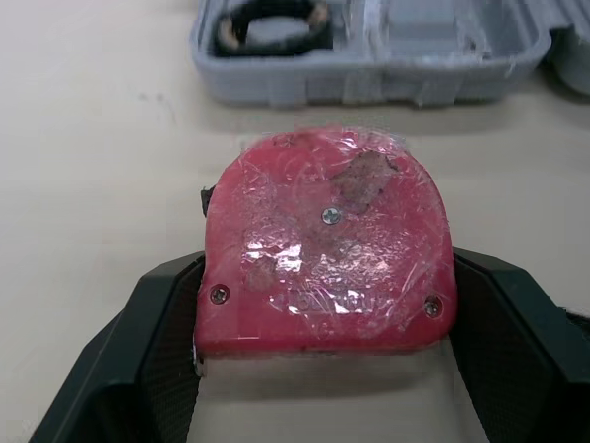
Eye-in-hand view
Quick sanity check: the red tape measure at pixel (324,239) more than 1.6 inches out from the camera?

yes

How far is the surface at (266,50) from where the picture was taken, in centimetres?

Close to 13.3 centimetres.

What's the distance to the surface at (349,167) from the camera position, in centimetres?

Approximately 9.6 centimetres.

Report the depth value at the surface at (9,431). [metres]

Looks like 0.091 metres.

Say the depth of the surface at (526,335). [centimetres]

Somewhere near 6.3 centimetres.

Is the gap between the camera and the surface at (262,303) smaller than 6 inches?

yes

